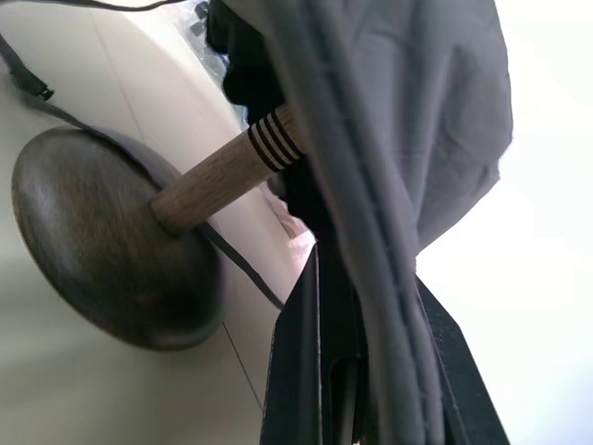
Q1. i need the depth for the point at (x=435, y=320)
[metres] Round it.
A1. ~0.07 metres.

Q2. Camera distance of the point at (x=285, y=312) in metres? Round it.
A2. ~0.07 metres.

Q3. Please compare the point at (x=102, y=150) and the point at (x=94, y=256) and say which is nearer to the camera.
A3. The point at (x=94, y=256).

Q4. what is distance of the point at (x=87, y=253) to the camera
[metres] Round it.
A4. ~0.13 metres.

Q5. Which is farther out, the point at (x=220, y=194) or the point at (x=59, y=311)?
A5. The point at (x=220, y=194).

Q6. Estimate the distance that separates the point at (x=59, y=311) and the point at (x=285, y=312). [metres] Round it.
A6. ~0.09 metres.

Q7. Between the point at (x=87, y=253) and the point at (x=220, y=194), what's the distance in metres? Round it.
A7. ~0.05 metres.

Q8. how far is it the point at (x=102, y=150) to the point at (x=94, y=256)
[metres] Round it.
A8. ~0.05 metres.

